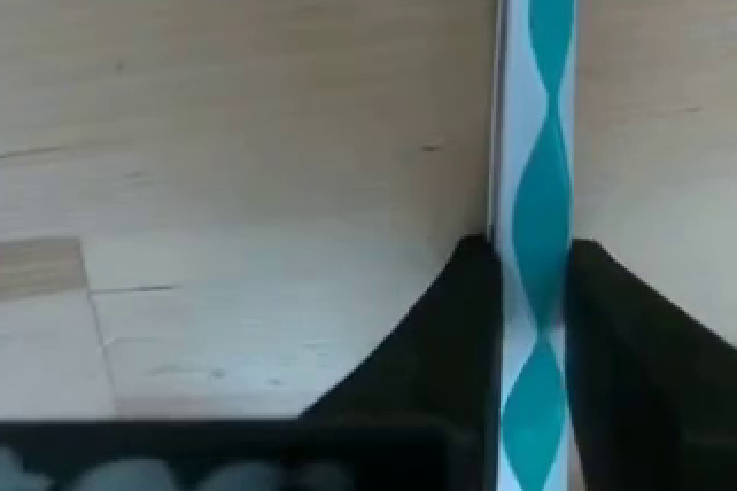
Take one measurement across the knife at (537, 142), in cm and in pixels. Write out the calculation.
Actual size ≈ 1.1 cm
Endpoints: (495, 141), (573, 143)
Size in the image = √((573 - 495)² + (143 - 141)²) = 78 px
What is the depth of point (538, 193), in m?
0.102
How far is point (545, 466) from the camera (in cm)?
11.7
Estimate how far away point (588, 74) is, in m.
0.096
